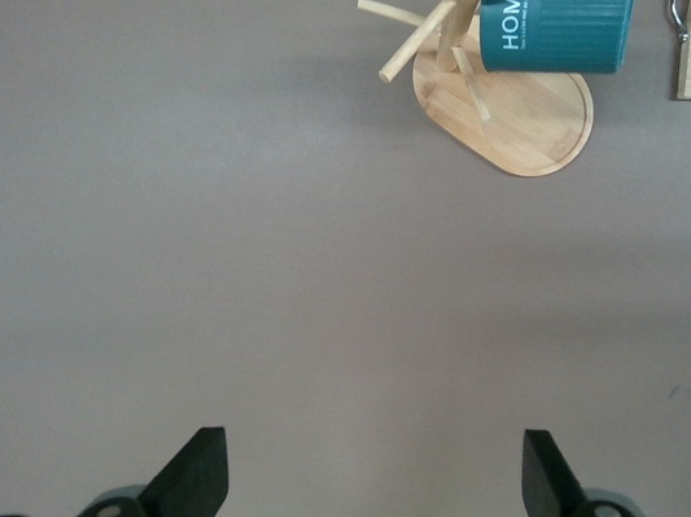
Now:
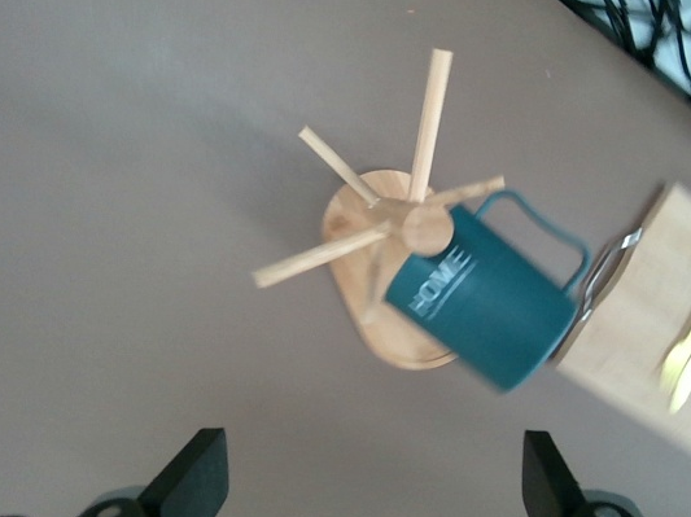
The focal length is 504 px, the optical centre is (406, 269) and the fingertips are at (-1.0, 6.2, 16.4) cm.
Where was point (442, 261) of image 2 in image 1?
out of view
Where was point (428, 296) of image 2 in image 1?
[511, 26]
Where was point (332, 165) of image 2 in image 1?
[394, 15]
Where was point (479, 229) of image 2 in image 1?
out of view
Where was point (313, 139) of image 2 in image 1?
[369, 3]
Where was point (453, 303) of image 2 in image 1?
[532, 23]
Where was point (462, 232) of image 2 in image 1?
out of view
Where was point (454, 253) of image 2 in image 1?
out of view
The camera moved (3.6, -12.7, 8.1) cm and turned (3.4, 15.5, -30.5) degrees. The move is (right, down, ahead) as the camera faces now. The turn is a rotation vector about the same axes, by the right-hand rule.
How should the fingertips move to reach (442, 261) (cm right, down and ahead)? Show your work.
Same point in image 1: out of view, so can't triangulate
Estimated depth: about 28.9 cm
Right of the camera = (x - centre x) * depth / focal length = (442 - 406) * 28.9 / 504 = 2.1 cm
Down from the camera = (y - centre y) * depth / focal length = (261 - 269) * 28.9 / 504 = -0.5 cm
From the fingertips = (right, down, depth) - fingertips = (2.1, -0.5, 28.9) - (-1.0, 6.2, 16.4) = (3.1, -6.7, 12.5) cm
Between the fingers? no
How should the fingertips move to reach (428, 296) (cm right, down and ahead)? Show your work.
Same point in image 1: (511, 26)
Lens distortion: small
With the camera's turn undone = (511, 26) rotated by (-3.4, -15.5, 30.5) degrees = (472, 117)
Disparity in y = 117 - 296 = -179 px
Pixels from centre = 117 - 269 = -152 px
Depth = (focal length * move down - pixels from centre * move ahead) / disparity = (504 * (-12.7) - (-152) * 8.1) / (-179) = (-6400.8 - (-1231.2)) / (-179) = -5169.6 / (-179) = 28.9 cm
Right of the camera = (x - centre x) * depth / focal length = (428 - 406) * 28.9 / 504 = 1.3 cm
Down from the camera = (y - centre y) * depth / focal length = (296 - 269) * 28.9 / 504 = 1.5 cm
From the fingertips = (right, down, depth) - fingertips = (1.3, 1.5, 28.9) - (-1.0, 6.2, 16.4) = (2.3, -4.7, 12.5) cm
Between the fingers? no
